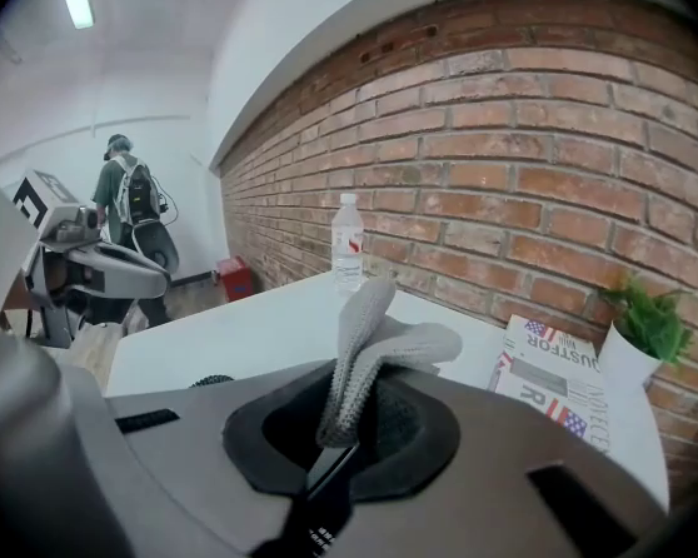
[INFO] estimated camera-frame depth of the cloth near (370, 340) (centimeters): 9.9
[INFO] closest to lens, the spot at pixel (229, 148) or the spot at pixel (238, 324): spot at pixel (238, 324)
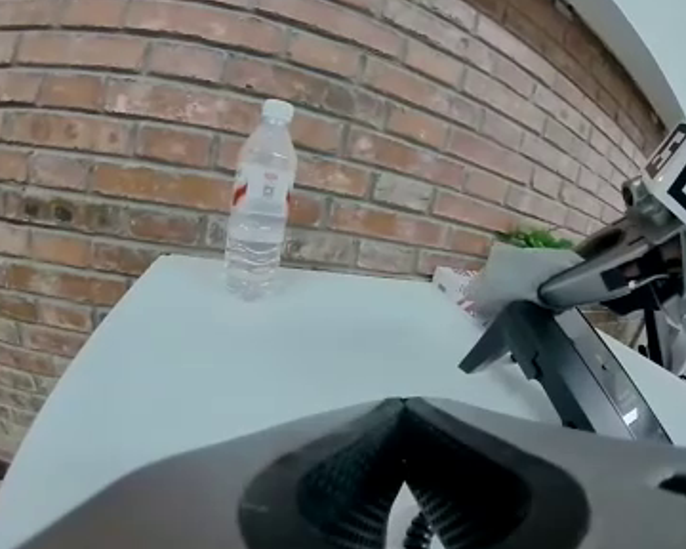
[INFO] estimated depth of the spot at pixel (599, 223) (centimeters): 65.0
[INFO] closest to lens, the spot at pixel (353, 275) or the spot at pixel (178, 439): spot at pixel (178, 439)
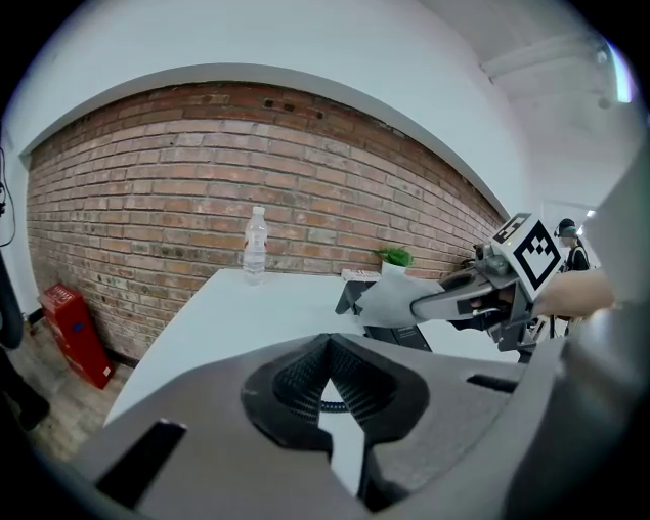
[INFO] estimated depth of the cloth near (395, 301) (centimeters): 20.3
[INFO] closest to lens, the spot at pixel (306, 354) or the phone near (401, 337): spot at pixel (306, 354)
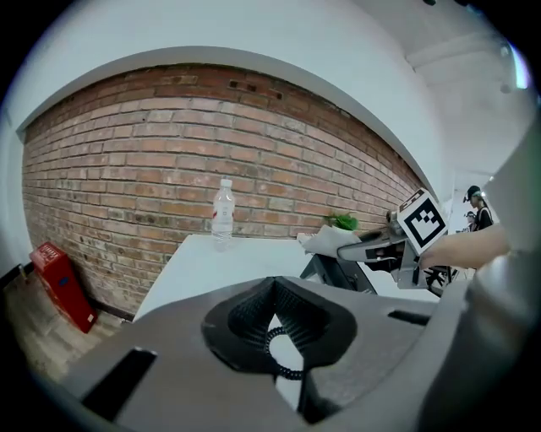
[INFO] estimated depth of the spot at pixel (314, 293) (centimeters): 7.3
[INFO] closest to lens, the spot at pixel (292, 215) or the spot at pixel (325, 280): spot at pixel (325, 280)
